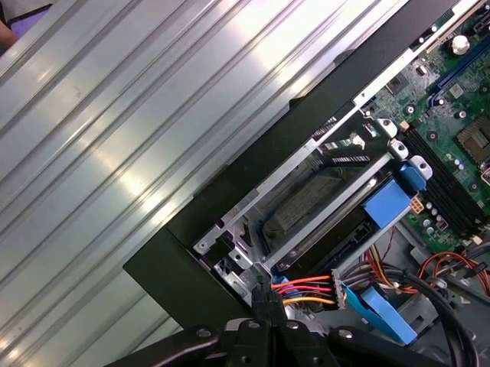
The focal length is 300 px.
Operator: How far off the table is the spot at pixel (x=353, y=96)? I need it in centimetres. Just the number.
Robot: 18.0
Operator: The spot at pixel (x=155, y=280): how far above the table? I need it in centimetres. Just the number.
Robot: 17.8
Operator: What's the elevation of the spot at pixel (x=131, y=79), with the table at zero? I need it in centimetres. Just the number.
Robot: 0.0
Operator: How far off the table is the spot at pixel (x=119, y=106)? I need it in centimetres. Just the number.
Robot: 0.0
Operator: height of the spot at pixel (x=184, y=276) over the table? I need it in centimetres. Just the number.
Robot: 17.9
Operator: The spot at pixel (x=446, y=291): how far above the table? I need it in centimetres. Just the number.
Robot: 4.6
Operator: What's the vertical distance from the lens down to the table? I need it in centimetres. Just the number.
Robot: 35.6
